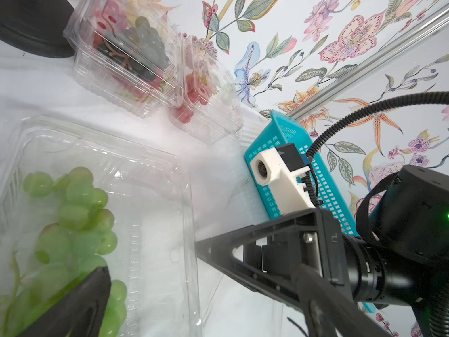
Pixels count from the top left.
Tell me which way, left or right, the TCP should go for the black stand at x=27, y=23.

Left.

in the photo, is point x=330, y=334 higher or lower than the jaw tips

Lower.

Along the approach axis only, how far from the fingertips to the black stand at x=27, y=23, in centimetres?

17.4 centimetres.

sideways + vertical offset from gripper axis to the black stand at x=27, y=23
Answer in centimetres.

Left by 17.9 centimetres / up by 12.2 centimetres.

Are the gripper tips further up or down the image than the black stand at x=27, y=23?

Down.

